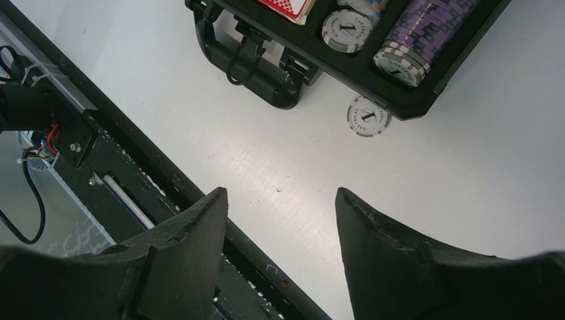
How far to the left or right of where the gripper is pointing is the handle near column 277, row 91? 0.5 cm left
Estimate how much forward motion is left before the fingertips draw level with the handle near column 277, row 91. 14.6 cm
